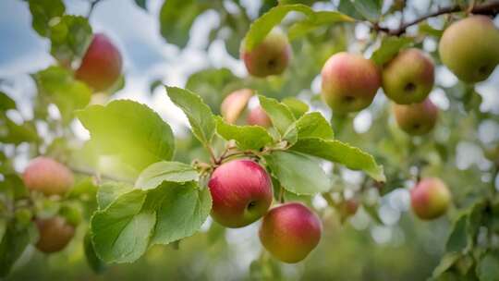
Q1. What width must the gripper clear to close on the ripe apple @ (239,192), in centimeters?
A1. 6.0 centimetres

Q2. Work out whether the green leaf @ (278,17) or the ripe apple @ (239,192) is the more distant one.
A2. The green leaf

Q3. The apple cluster @ (255,203) length, in centimeters?
A3. 11.0 centimetres

Q4. Please, the length of the green leaf @ (278,17), in centimeters?
A4. 11.0 centimetres

